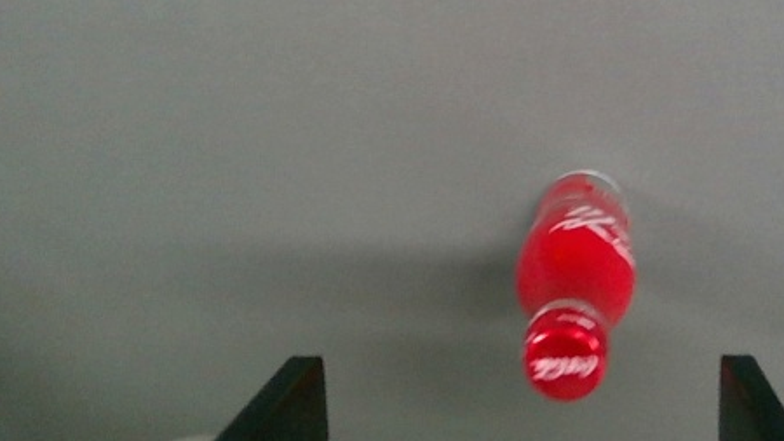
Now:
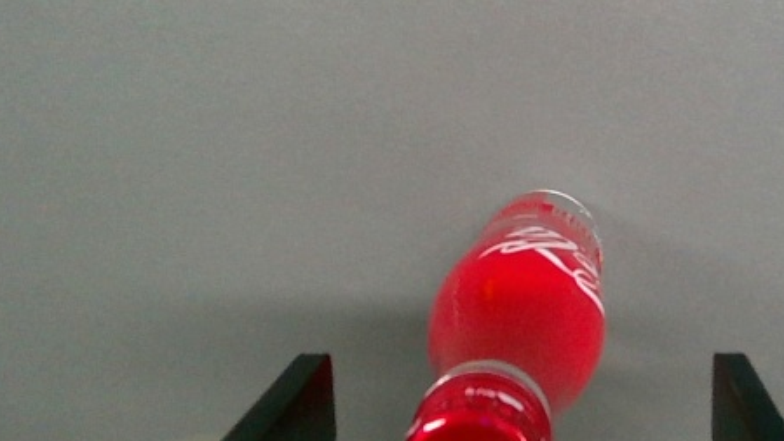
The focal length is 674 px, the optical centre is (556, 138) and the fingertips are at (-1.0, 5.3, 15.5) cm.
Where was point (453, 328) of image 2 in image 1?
[539, 279]
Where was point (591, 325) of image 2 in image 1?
[626, 277]
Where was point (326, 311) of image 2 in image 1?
[410, 258]
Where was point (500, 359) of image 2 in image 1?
[575, 299]
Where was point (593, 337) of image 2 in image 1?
[627, 285]
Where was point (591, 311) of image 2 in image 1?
[626, 268]
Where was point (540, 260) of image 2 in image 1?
[591, 234]
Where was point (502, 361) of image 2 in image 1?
[577, 300]
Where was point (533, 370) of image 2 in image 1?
[594, 306]
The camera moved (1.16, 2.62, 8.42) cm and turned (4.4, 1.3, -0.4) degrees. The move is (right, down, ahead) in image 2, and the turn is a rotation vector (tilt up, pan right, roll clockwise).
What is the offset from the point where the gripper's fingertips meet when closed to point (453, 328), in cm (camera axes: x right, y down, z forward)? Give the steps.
In image 1: (539, 279)
Lens distortion: small
Without the rotation = (539, 279) rotated by (-4.4, -1.3, 0.4) degrees = (522, 334)
Disparity in x = 522 - 453 = 69 px
Pixels from centre = 522 - 556 = -34 px
Depth = (focal length * move right - pixels from centre * move ahead) / disparity = (674 * 1.16 - (-34) * 8.42) / 69 = (781.84 - (-286.28)) / 69 = 1068.12 / 69 = 15.5 cm
Right of the camera = (x - centre x) * depth / focal length = (453 - 556) * 15.5 / 674 = -2.4 cm
Down from the camera = (y - centre y) * depth / focal length = (328 - 138) * 15.5 / 674 = 4.4 cm
Offset = (right, down, depth) - fingertips = (-2.4, 4.4, 15.5) - (-1.0, 5.3, 15.5) = (-1.4, -0.9, 0.0) cm
If I closed now, would that point be between the fingertips? yes
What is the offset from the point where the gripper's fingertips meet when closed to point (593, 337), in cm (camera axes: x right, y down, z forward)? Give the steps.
In image 1: (627, 285)
Lens distortion: small
Without the rotation = (627, 285) rotated by (-4.4, -1.3, 0.4) degrees = (612, 340)
Disparity in x = 612 - 593 = 19 px
Pixels from centre = 612 - 556 = 56 px
Depth = (focal length * move right - pixels from centre * move ahead) / disparity = (674 * 1.16 - 56 * 8.42) / 19 = (781.84 - 471.52) / 19 = 310.32 / 19 = 16.3 cm
Right of the camera = (x - centre x) * depth / focal length = (593 - 556) * 16.3 / 674 = 0.9 cm
Down from the camera = (y - centre y) * depth / focal length = (337 - 138) * 16.3 / 674 = 4.8 cm
Offset = (right, down, depth) - fingertips = (0.9, 4.8, 16.3) - (-1.0, 5.3, 15.5) = (1.9, -0.5, 0.8) cm
If I closed now, would that point be between the fingertips? maybe
